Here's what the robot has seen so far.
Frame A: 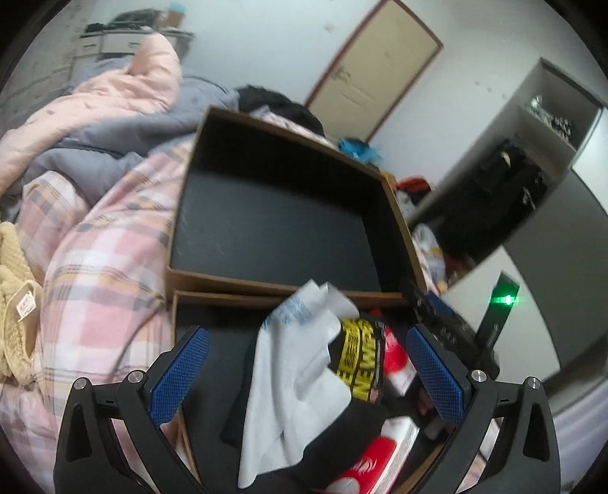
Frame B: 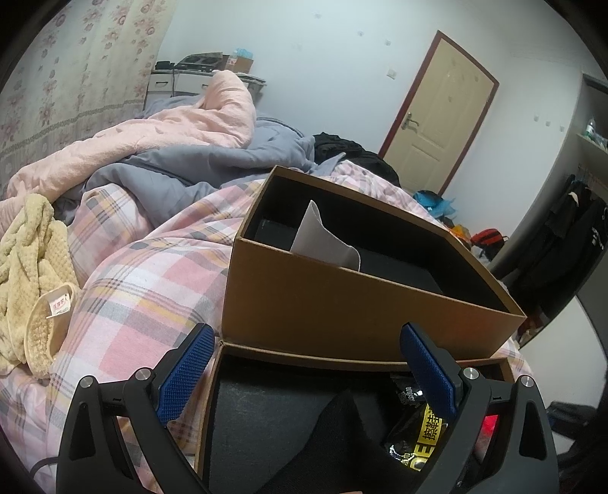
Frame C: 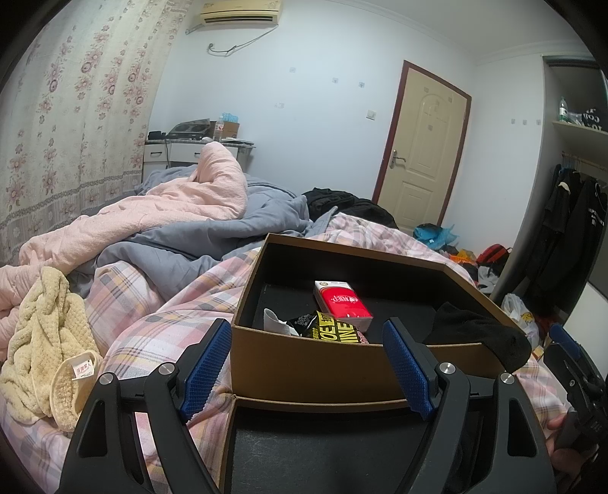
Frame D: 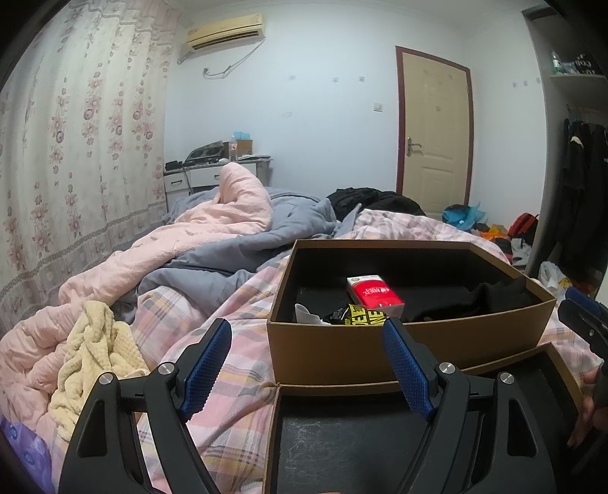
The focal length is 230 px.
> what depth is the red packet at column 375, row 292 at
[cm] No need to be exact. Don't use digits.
thirty-one centimetres
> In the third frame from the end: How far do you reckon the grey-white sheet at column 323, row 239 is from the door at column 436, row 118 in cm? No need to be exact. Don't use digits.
two hundred forty-one centimetres
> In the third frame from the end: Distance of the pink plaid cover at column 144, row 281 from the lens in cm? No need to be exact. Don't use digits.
fourteen centimetres
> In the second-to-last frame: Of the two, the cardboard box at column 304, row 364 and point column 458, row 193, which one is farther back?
point column 458, row 193
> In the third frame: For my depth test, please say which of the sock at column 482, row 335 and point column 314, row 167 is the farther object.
point column 314, row 167
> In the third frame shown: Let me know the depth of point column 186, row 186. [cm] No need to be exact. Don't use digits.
fifty-one centimetres
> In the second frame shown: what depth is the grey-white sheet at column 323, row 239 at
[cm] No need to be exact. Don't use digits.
thirteen centimetres
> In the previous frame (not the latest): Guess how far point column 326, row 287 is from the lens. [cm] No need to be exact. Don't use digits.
thirty-three centimetres
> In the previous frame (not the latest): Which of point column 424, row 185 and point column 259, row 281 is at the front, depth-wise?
point column 259, row 281
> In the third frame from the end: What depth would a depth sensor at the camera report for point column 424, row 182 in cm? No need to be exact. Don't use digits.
two hundred seventeen centimetres
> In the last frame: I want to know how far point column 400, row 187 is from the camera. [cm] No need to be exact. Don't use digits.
two hundred eight centimetres
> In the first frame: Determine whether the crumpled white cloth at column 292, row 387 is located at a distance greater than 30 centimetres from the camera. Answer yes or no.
no
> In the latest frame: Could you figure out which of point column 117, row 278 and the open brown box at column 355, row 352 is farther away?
point column 117, row 278
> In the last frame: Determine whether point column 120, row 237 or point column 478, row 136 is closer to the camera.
point column 120, row 237
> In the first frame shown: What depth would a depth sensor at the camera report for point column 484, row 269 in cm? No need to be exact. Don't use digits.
ninety-one centimetres
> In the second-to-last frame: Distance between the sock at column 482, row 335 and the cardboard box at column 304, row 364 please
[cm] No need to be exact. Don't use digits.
seventeen centimetres
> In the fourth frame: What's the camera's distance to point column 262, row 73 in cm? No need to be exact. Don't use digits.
one hundred sixty-five centimetres
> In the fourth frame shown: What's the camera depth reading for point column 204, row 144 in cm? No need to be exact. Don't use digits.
one hundred ninety-three centimetres
